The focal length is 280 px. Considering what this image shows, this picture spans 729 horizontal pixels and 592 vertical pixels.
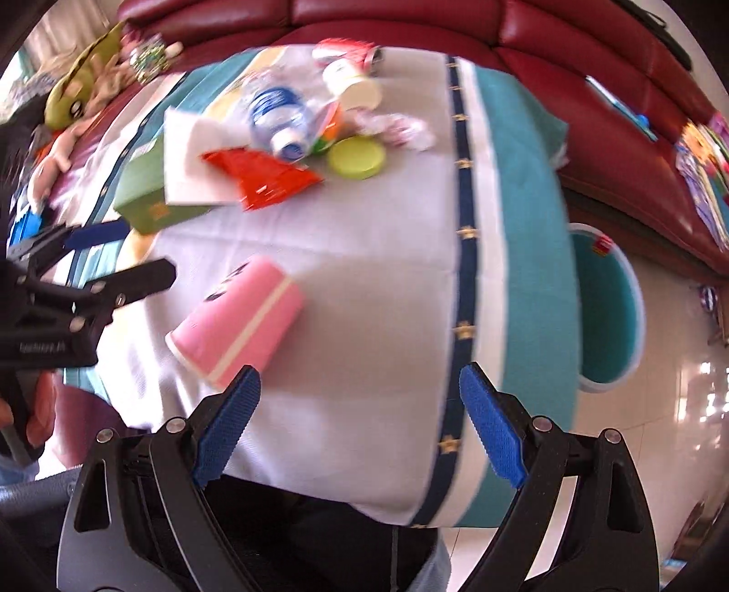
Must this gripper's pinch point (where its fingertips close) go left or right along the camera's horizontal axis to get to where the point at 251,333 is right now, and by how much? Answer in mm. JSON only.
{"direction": "left", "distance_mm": 68}

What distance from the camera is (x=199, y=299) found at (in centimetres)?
22.2

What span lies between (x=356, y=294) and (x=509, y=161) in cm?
23.7

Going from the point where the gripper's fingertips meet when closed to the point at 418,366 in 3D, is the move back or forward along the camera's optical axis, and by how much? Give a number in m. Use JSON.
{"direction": "forward", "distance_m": 0.072}

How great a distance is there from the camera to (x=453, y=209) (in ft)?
0.796

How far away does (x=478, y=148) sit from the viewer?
0.270m

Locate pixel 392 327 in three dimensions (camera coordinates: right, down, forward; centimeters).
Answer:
(2.5, 2.6, 21.1)

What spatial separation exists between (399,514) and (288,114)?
36.5cm

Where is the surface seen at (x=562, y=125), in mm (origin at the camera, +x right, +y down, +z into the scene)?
(418, -348, 384)

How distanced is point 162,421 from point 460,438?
0.812 ft

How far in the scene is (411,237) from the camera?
9.21 inches

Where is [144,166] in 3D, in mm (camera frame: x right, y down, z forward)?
(-221, -130, 201)

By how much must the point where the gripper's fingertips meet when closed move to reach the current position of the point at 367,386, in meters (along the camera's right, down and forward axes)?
(0.005, 0.032, 0.068)

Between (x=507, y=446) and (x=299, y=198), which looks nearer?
(x=507, y=446)

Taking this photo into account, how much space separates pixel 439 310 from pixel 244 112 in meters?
0.361

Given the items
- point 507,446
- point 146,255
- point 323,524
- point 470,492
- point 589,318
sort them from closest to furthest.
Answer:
point 507,446, point 470,492, point 323,524, point 146,255, point 589,318

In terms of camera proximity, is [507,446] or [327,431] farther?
[327,431]

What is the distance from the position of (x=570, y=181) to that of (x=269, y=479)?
713 millimetres

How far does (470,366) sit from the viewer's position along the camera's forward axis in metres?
0.105

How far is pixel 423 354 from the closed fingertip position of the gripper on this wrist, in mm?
88

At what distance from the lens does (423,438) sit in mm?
183

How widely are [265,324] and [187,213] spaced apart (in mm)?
171

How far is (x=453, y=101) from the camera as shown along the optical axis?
0.302 m

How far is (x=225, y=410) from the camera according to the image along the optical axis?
0.080 meters

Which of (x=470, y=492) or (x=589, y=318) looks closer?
(x=470, y=492)

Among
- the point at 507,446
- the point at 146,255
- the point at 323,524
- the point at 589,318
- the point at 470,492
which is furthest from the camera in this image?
the point at 589,318

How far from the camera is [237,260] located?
232 mm
